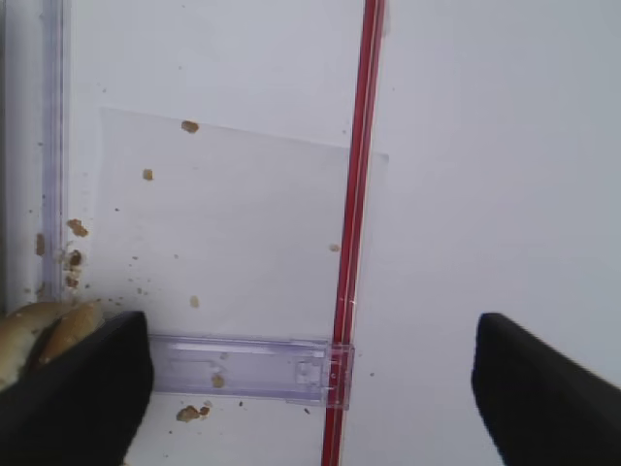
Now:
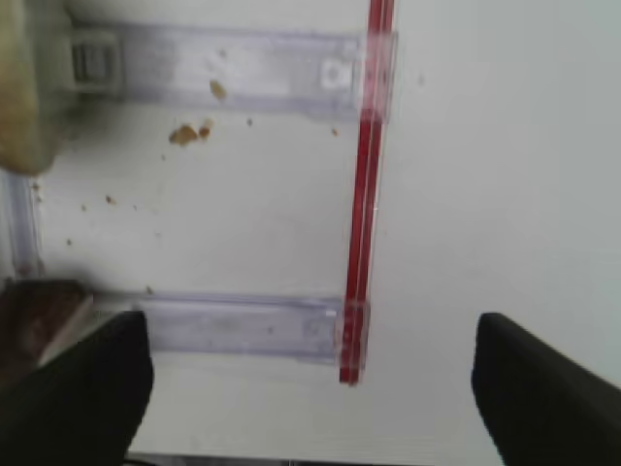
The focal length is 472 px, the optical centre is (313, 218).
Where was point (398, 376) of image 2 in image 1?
out of view
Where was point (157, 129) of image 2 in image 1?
[169, 412]
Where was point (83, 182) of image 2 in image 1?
hidden
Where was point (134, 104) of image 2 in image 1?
[153, 394]
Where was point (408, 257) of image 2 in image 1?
out of view
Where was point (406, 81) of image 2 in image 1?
[360, 378]
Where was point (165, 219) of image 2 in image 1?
out of view
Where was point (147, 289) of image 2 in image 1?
out of view
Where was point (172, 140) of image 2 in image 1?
[178, 418]
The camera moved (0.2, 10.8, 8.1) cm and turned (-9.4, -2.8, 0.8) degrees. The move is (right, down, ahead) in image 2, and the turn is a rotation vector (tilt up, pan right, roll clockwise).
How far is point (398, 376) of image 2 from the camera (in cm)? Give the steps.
Same point in image 1: out of view, so can't triangulate
Depth ≈ 25.5 cm
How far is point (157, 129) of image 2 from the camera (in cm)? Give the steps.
Same point in image 1: (169, 412)
Lens distortion: small
With the camera's turn undone = (169, 412) rotated by (9.4, 2.8, -0.8) degrees = (203, 326)
Shift in y = 326 - 129 = 197 px
Pixels from centre = 326 - 218 = 108 px
Depth = (focal length * move down - pixels from centre * move ahead) / shift = (472 * 10.8 - 108 * 8.1) / 197 = (5097.6 - 874.8) / 197 = 4222.8 / 197 = 21.4 cm
